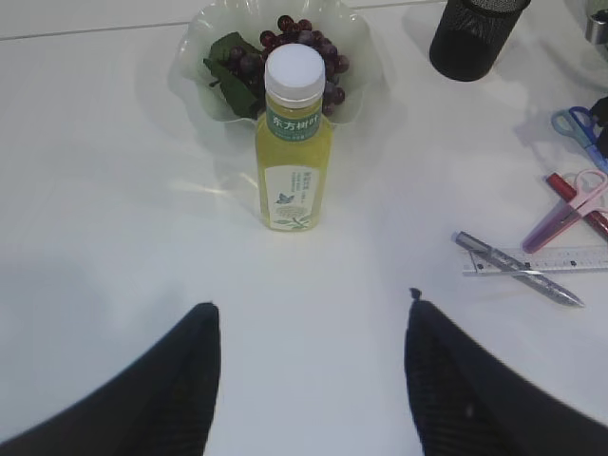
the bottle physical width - 2.3 in
